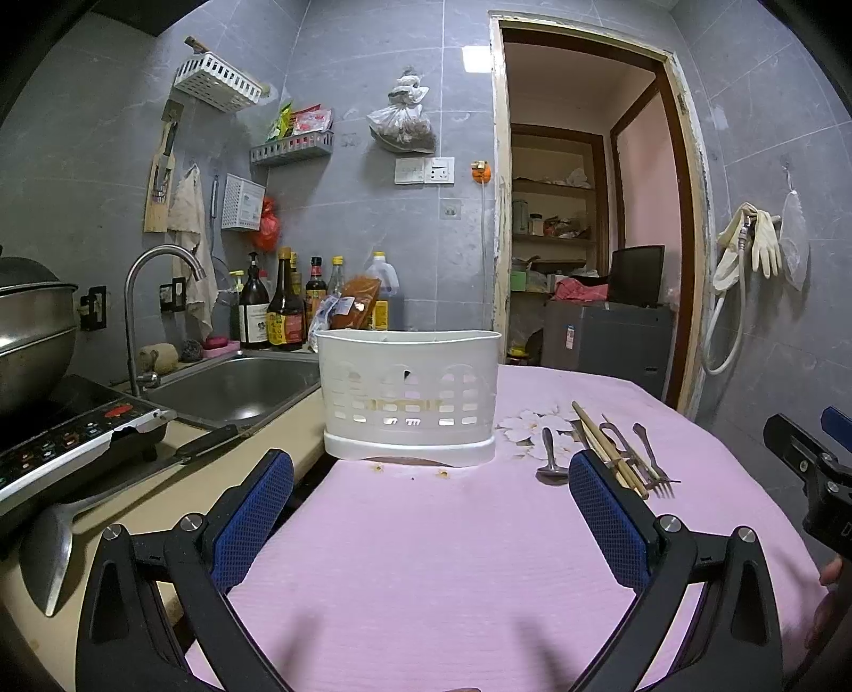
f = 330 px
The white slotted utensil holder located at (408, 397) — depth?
approximately 30.4 cm
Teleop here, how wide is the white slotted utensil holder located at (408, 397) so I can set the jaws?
approximately 17.7 cm
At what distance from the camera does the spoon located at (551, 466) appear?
approximately 30.0 cm
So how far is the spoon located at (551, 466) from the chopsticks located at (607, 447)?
approximately 9.4 cm
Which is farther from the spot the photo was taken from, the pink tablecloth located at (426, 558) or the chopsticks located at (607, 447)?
the chopsticks
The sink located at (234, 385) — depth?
approximately 69.4 cm
